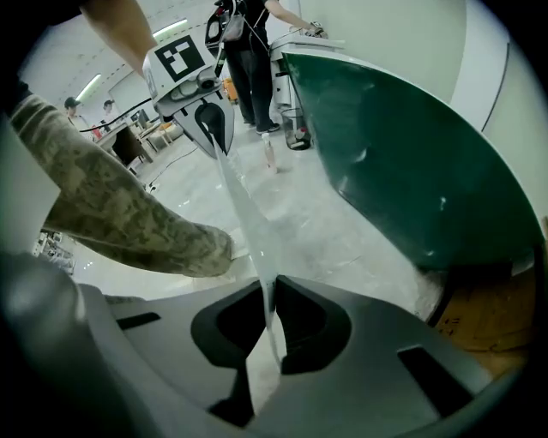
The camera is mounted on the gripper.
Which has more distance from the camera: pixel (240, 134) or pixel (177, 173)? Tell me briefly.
Pixel (240, 134), it's more distant.
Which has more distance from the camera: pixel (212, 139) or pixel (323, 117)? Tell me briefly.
Pixel (323, 117), it's more distant.
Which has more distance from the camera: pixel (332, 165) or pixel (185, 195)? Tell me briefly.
Pixel (185, 195), it's more distant.
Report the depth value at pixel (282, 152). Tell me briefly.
Approximately 91.4 cm.
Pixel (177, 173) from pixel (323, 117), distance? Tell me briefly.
It comes to 126.4 cm.
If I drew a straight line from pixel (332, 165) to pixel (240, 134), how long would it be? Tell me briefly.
approx 115.6 cm
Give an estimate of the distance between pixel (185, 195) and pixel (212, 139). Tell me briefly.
Roughly 85.5 cm.
